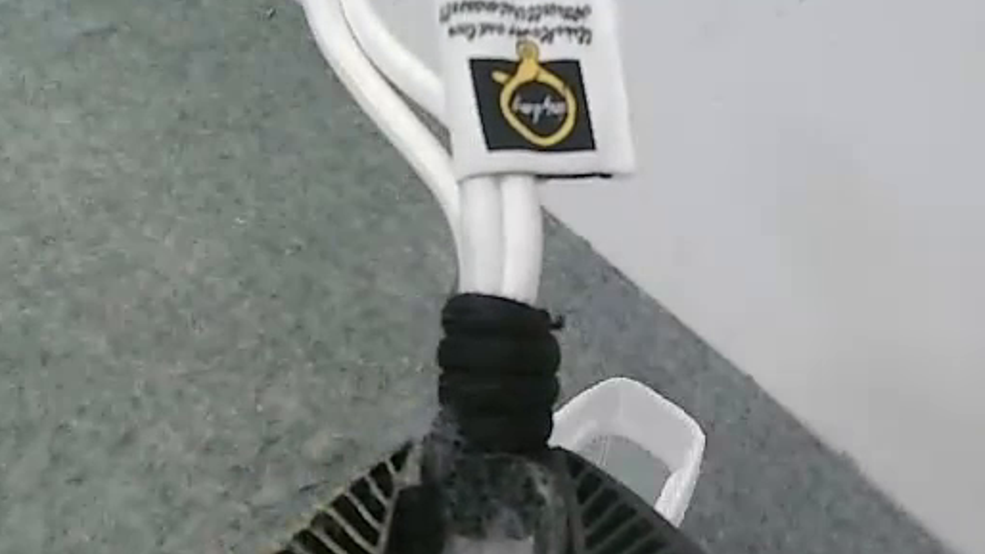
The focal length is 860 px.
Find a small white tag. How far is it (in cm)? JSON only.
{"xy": [537, 100], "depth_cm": 12.5}
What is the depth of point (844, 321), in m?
0.48
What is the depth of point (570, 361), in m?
0.49
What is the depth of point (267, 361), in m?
0.43
